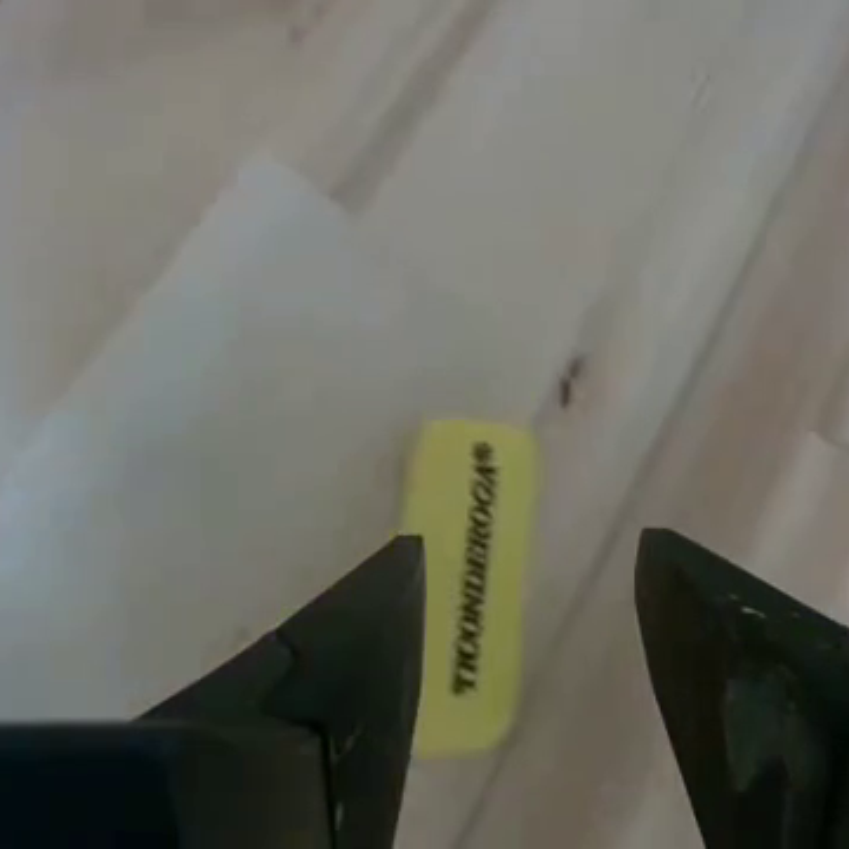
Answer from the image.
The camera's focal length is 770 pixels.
what's the in-plane offset to the short yellow stick at 465,586 from the tool tip's line
left by 1.1 centimeters and down by 1.7 centimeters
Give the along-axis distance from the fingertip plane to the short yellow stick at 465,586.
2.2 centimeters
